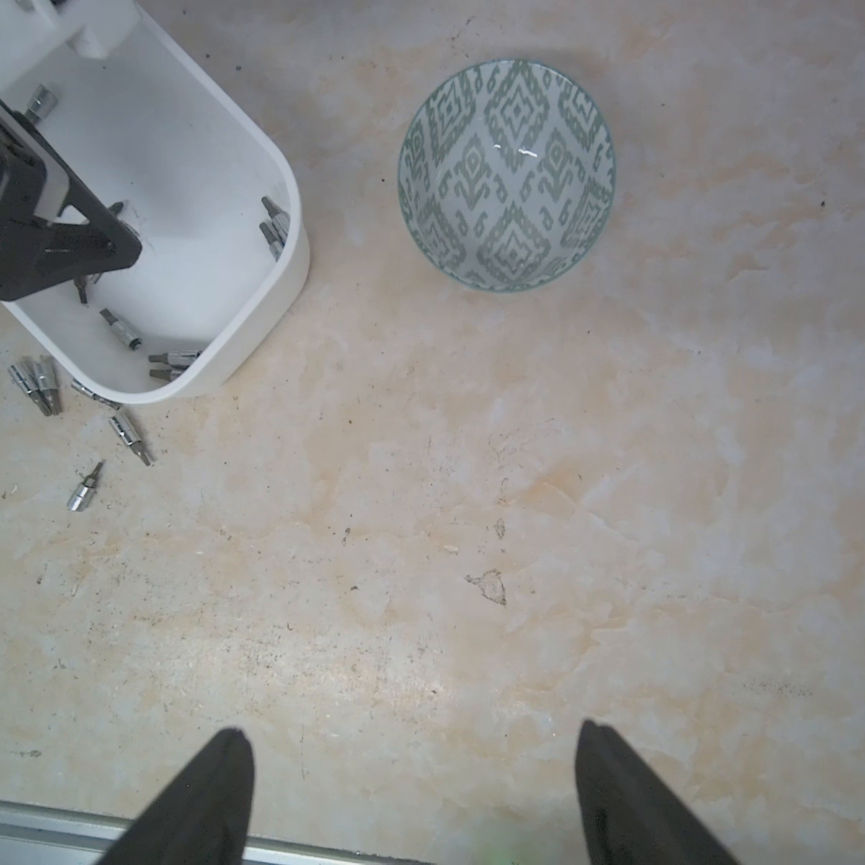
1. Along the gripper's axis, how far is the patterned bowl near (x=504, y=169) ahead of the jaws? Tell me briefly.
The patterned bowl: 28.9 centimeters.
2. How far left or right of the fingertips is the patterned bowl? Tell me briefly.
Maybe 5.3 centimeters right.
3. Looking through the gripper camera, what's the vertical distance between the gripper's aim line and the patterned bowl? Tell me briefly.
Target offset 10.3 centimeters up.
